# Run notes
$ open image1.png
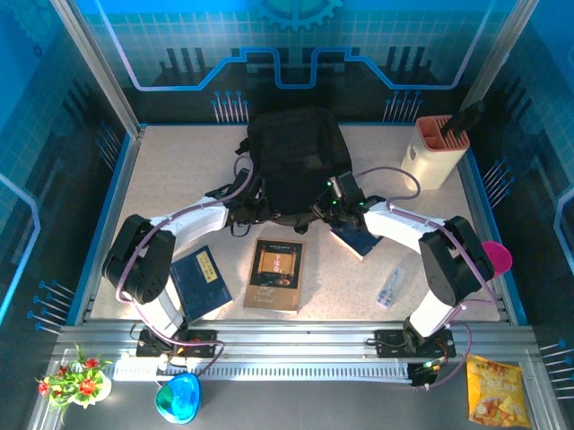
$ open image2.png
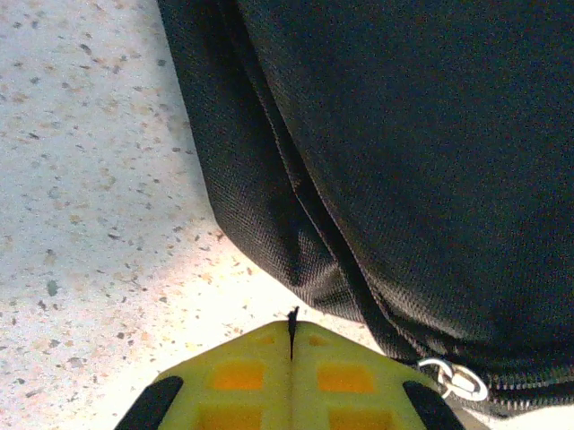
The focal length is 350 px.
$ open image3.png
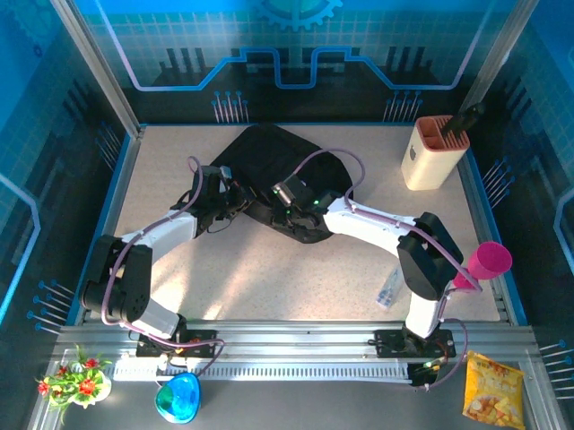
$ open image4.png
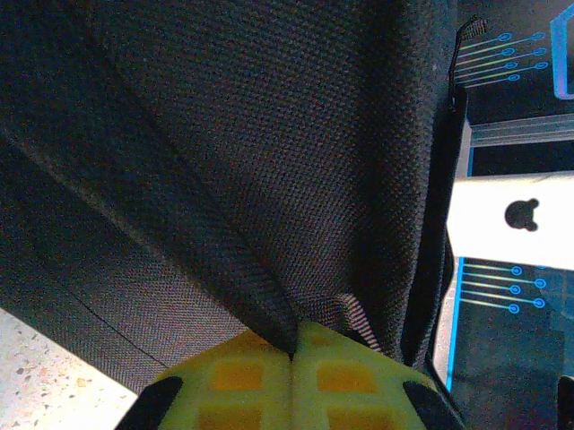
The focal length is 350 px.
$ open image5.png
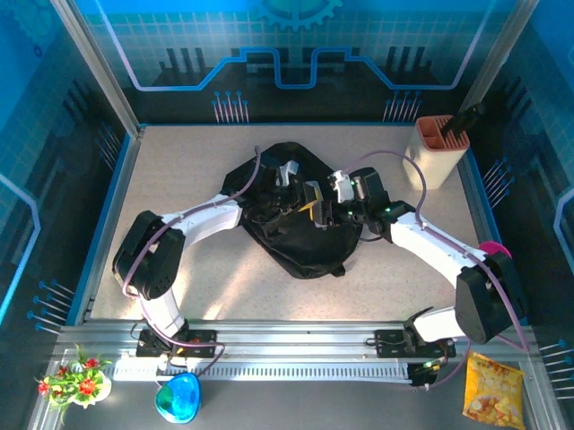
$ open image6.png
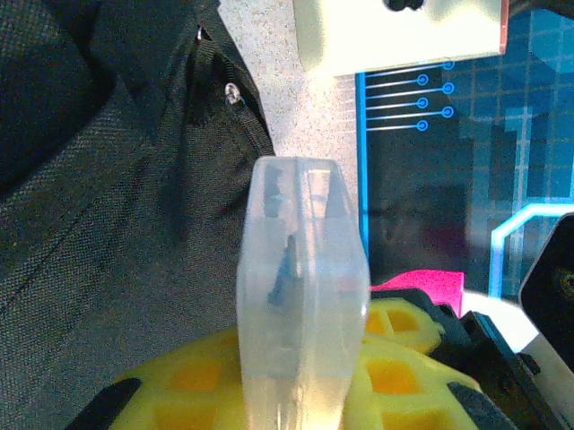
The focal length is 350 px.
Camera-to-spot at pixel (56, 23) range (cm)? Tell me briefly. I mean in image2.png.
That's 12.1 centimeters.
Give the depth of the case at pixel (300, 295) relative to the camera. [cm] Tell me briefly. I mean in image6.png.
5.2 centimeters, roughly.
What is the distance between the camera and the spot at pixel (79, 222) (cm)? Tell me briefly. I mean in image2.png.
Approximately 12.5 centimeters.
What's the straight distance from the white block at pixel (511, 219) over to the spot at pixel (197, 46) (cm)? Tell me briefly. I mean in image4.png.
About 52.1 centimeters.
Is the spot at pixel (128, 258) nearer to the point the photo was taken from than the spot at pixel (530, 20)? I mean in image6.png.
yes
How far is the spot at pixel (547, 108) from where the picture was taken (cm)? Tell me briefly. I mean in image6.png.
The depth is 49.9 centimeters.
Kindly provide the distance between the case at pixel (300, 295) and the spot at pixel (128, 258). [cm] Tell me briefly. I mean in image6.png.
Roughly 13.4 centimeters.
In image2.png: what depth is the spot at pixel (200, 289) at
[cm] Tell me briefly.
Roughly 13.9 centimeters from the viewpoint.
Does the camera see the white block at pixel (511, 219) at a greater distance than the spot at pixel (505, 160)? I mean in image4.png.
no
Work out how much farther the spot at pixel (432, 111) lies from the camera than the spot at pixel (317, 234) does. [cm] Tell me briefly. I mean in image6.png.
Close to 51.5 centimeters.
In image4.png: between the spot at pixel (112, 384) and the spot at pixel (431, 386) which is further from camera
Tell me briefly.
The spot at pixel (112, 384) is further.
